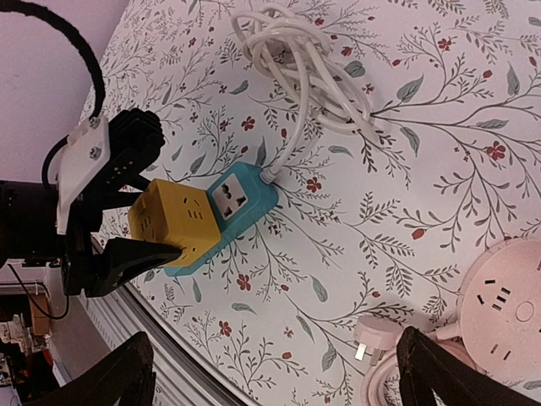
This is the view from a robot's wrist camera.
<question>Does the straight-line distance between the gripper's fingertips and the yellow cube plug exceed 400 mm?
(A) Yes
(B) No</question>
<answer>(B) No</answer>
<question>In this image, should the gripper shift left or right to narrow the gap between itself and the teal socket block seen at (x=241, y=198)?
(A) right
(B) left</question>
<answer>(B) left</answer>
